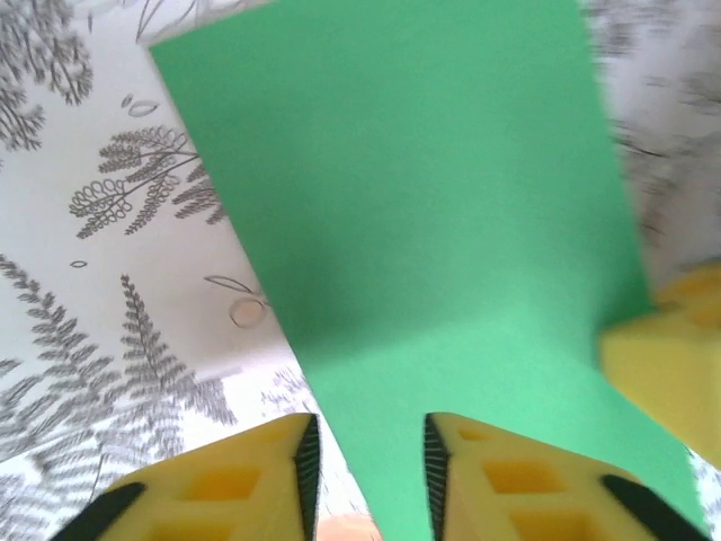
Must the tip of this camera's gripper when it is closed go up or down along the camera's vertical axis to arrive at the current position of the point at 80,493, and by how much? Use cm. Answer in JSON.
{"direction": "down", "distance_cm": 2.5}

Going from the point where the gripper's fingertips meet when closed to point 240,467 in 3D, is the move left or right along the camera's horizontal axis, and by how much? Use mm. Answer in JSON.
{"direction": "left", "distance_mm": 22}

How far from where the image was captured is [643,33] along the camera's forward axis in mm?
122

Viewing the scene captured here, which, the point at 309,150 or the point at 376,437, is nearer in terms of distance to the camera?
the point at 309,150

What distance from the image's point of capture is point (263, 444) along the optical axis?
0.076 meters

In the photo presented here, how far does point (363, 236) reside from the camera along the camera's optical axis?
11.6 centimetres

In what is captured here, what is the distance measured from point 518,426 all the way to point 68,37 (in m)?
0.154

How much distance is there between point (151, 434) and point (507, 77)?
134mm

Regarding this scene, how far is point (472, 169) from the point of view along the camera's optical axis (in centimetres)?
11.8

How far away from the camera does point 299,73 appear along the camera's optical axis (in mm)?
104

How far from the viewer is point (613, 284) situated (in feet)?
0.428

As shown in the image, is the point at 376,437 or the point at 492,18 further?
the point at 376,437

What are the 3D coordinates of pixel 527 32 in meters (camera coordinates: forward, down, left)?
(0.113, -0.062, -0.042)

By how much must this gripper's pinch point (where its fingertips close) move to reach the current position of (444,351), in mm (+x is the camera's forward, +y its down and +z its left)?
(33, -11, -21)

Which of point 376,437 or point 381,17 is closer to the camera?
point 381,17

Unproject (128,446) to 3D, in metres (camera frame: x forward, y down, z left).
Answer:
(0.117, 0.047, 0.063)

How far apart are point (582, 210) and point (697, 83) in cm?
5.3

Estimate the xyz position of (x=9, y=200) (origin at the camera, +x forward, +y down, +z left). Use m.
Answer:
(0.097, -0.016, 0.079)

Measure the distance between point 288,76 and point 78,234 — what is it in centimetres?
6.2

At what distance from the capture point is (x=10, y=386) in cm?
10.6

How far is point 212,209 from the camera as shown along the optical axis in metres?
0.107

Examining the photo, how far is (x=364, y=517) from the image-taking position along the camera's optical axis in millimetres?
140

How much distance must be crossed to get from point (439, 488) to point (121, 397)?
84 millimetres

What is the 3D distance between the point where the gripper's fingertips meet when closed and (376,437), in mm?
41

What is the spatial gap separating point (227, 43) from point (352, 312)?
0.072 metres
